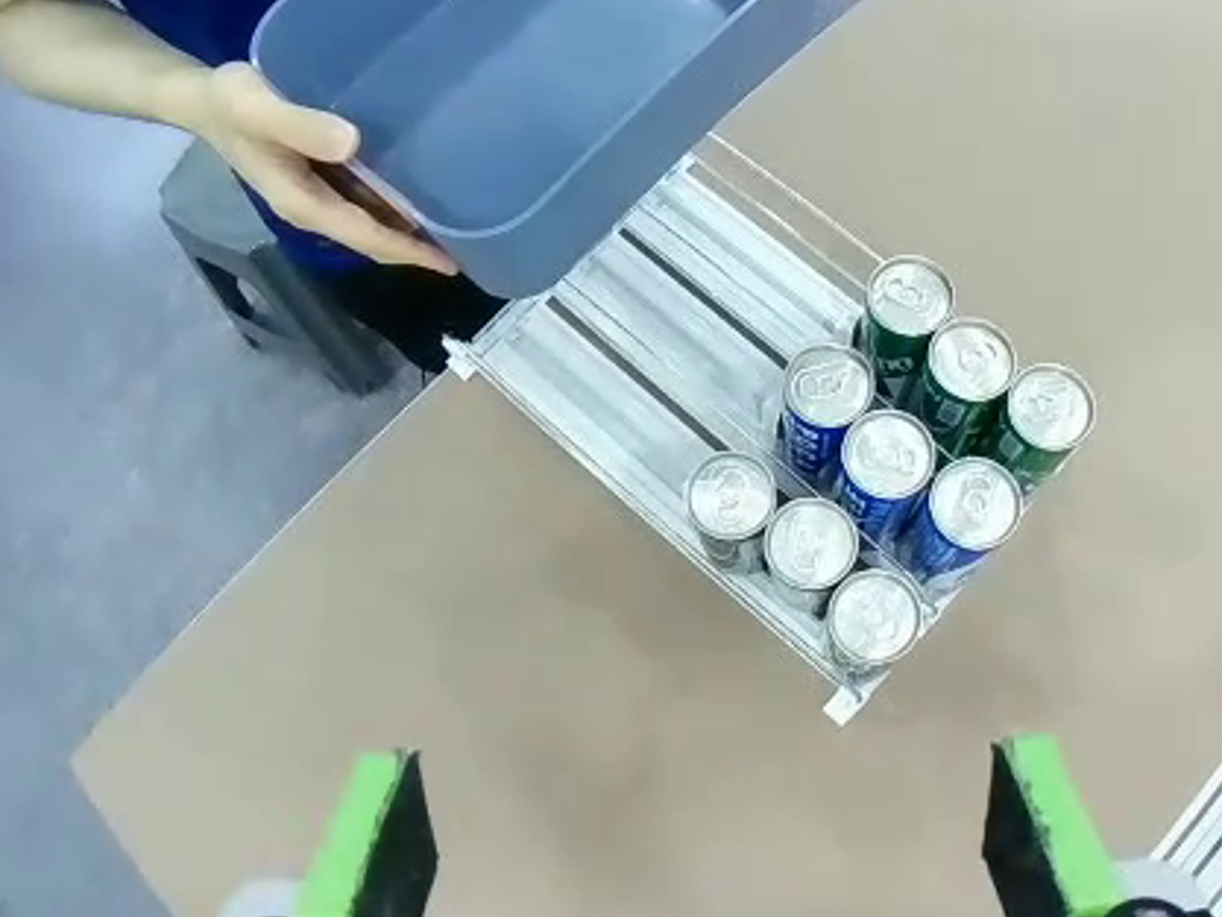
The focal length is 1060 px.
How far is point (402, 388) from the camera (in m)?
1.701
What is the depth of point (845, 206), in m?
0.781
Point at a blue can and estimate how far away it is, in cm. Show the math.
Position in the image: (827, 382)
Edges: (787, 393), (848, 427)
Span in the image = √((848 − 787)² + (427 − 393)²) = 70 px
True span ≈ 3.9 cm
Depth = focal length × true span / span in the image = 1060 × 3.9 / 70 = 59.1 cm
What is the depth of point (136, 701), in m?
0.689
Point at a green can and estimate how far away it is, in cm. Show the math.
Position in the image: (962, 382)
Edges: (928, 366), (997, 403)
Span in the image = √((997 − 928)² + (403 − 366)²) = 78 px
True span ≈ 4.5 cm
Depth = focal length × true span / span in the image = 1060 × 4.5 / 78 = 61.2 cm
